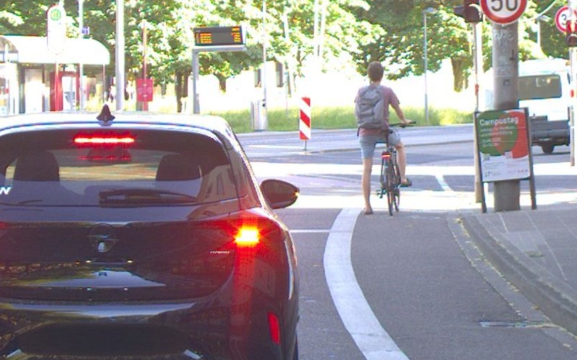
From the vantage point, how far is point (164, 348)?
988 cm

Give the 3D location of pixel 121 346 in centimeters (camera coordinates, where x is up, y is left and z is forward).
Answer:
(-67, 67, 987)

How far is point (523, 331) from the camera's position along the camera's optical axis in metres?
16.8

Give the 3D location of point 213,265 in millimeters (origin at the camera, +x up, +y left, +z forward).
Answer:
(-343, 304, 9889)

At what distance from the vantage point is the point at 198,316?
9904mm

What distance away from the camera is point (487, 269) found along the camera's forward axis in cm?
2164

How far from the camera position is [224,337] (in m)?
9.89

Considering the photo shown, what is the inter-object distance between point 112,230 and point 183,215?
32 cm

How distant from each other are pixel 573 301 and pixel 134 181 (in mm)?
7796

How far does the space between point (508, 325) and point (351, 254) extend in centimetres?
623

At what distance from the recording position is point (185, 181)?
1016 cm

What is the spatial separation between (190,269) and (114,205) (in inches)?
15.9

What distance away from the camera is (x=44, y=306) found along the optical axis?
32.4 feet

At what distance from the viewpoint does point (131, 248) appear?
32.7ft

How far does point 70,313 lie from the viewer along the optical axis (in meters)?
9.79

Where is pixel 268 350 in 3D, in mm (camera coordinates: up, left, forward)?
(-696, 84, 10041)
